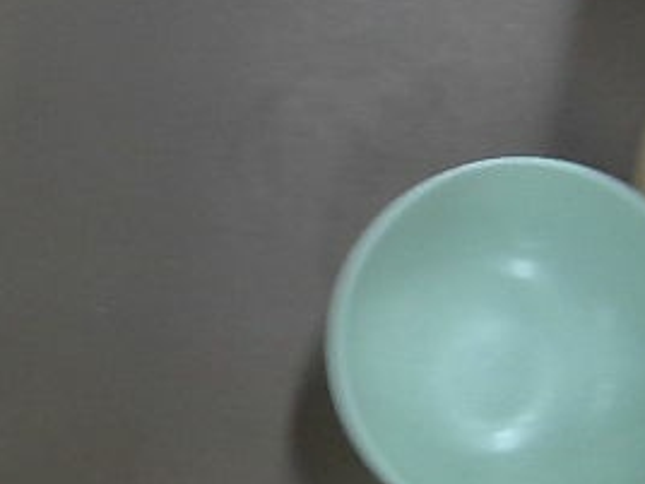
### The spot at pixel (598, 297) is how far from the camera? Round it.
The camera sees the spot at pixel (598, 297) at a depth of 17 inches.

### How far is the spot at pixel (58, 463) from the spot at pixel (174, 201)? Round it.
Going straight from the spot at pixel (58, 463) to the spot at pixel (174, 201) covers 5 inches.

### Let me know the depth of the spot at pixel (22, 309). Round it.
The depth of the spot at pixel (22, 309) is 17 inches.

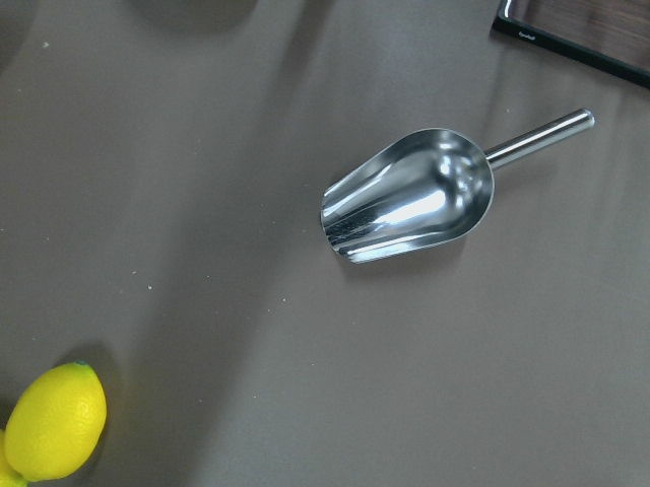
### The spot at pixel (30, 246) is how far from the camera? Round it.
The camera sees the spot at pixel (30, 246) at a depth of 16 inches.

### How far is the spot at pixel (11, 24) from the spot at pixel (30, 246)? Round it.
Going straight from the spot at pixel (11, 24) to the spot at pixel (30, 246) covers 8 inches.

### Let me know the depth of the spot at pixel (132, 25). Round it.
The depth of the spot at pixel (132, 25) is 17 inches.

